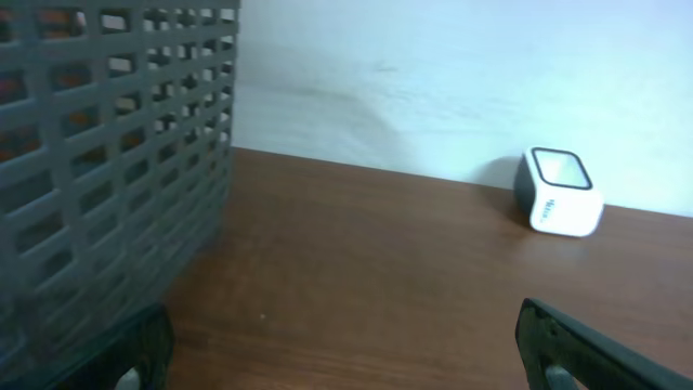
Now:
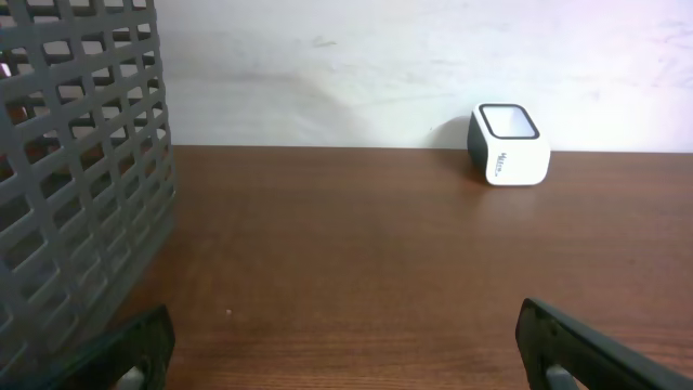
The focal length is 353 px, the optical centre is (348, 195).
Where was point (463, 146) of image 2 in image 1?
[510, 187]
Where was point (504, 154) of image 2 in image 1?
[552, 201]
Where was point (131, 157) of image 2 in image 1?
[197, 156]
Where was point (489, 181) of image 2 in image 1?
[534, 226]
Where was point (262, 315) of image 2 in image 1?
[294, 325]
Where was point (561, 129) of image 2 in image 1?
[615, 183]
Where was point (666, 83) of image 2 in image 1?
out of view
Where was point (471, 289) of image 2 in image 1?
[505, 335]
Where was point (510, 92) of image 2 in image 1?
[566, 139]
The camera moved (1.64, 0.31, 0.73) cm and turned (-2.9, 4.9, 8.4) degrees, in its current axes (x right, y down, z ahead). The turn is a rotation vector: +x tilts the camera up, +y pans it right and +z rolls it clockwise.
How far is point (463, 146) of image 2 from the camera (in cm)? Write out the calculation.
Match in image 1: (510, 187)
Lens distortion: small
Without the rotation = (510, 187) rotated by (2.9, -4.9, -8.4) degrees = (471, 149)
Shift in x = 471 - 463 = 8 px, too small to triangulate
Depth: about 62.9 cm
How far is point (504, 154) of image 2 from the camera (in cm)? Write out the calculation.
Match in image 1: (552, 201)
Lens distortion: small
Without the rotation = (552, 201) rotated by (2.9, -4.9, -8.4) degrees = (512, 157)
Shift in x = 512 - 504 = 8 px, too small to triangulate
Depth: about 48.6 cm
